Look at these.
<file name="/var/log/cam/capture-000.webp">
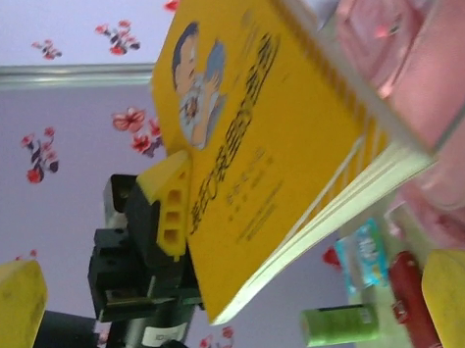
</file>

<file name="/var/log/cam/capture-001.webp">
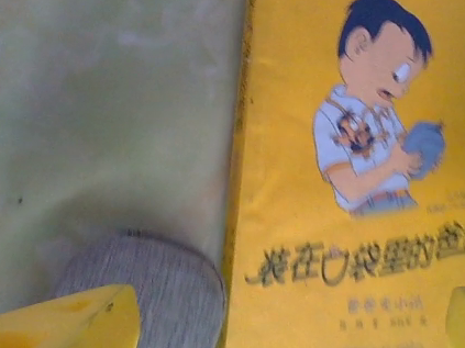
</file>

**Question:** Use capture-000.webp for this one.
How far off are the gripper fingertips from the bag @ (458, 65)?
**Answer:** About 295 mm straight-line.

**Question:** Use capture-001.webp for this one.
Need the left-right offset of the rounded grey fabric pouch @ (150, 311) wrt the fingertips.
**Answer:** Approximately 47 mm left.

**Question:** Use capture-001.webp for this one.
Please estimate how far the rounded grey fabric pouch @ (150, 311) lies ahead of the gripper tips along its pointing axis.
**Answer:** Approx. 28 mm.

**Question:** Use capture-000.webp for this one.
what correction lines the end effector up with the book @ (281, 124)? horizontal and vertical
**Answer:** Jog 22 mm right and 5 mm up.

